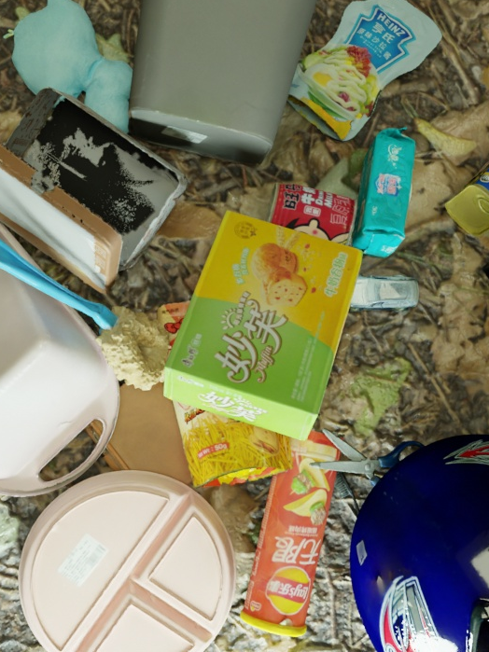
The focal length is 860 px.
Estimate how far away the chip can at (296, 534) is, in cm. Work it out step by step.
Edge pixels: (313, 431), (274, 634)
Physical size parallel to the image plane ≈ 22.3 cm
Apparent size = √((313 − 274)² + (634 − 431)²) = 207 px
Depth = focal length × physical size / apparent size = 860 × 22.3 / 207 = 92.6 cm
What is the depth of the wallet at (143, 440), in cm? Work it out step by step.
Edge pixels: (157, 384), (157, 473)
Physical size parallel to the image plane ≈ 9.6 cm
Apparent size = 473 − 384 = 89 px
Depth = focal length × physical size / apparent size = 860 × 9.6 / 89 = 92.8 cm
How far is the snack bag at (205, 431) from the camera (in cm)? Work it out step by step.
Edge pixels: (186, 302), (229, 485)
Physical size parallel to the image plane ≈ 20.2 cm
Apparent size = √((229 − 186)² + (485 − 302)²) = 188 px
Depth = focal length × physical size / apparent size = 860 × 20.2 / 188 = 92.4 cm
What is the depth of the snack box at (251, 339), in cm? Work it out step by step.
Edge pixels: (292, 229), (232, 419)
Physical size parallel to the image plane ≈ 20.8 cm
Apparent size = √((292 − 232)² + (419 − 229)²) = 199 px
Depth = focal length × physical size / apparent size = 860 × 20.8 / 199 = 89.9 cm
